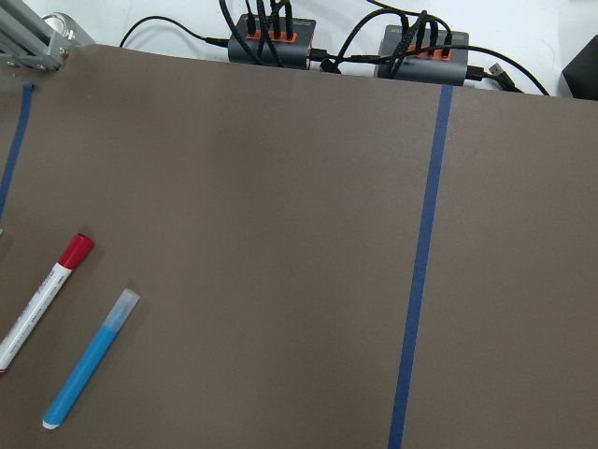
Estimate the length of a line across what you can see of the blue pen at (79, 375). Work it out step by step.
Real size ≈ 13.3 cm
Edge pixels: (47, 428), (133, 291)
Apparent size = √((133 − 47)² + (428 − 291)²) = 162 px
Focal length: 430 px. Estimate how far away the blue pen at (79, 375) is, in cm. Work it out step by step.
Distance from the camera = focal length × real size / apparent size = 430 × 13.3 / 162 = 35.3 cm
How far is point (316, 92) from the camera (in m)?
0.401
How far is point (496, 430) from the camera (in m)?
0.337
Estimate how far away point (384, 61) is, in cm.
47.0
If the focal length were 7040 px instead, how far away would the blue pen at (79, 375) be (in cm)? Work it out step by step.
Distance from the camera = focal length × real size / apparent size = 7040 × 13.3 / 162 = 578.0 cm
